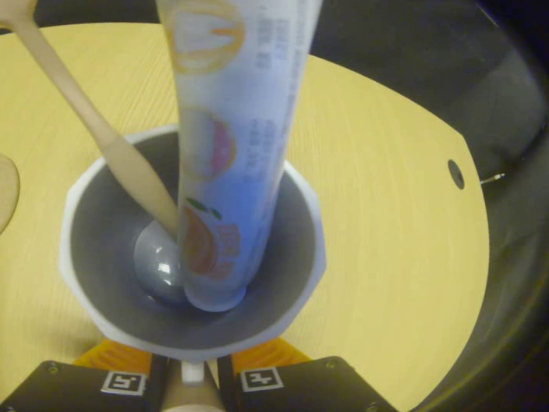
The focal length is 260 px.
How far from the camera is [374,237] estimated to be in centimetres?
22.0

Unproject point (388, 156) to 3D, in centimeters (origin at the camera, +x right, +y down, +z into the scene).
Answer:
(14.0, -6.1, 27.2)

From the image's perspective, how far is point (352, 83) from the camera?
313 millimetres

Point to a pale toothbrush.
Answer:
(79, 96)

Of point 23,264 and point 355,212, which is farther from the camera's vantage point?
point 355,212

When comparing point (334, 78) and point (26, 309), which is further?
point (334, 78)

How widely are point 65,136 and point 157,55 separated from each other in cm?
15.2

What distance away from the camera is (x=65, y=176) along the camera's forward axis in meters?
0.133

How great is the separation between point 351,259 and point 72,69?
1.142ft

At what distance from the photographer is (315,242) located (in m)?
0.084

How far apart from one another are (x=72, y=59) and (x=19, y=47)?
0.138 m

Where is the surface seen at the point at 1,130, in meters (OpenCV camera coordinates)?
(-0.236, -0.079, 0.111)

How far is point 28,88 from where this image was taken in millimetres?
134

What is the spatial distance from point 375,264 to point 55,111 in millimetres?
329

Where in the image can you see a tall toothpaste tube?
(235,104)

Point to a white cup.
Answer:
(94, 236)

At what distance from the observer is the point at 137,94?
182mm

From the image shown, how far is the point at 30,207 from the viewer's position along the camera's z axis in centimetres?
11.4

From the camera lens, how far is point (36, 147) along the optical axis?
0.417 ft

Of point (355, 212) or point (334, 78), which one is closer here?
point (355, 212)
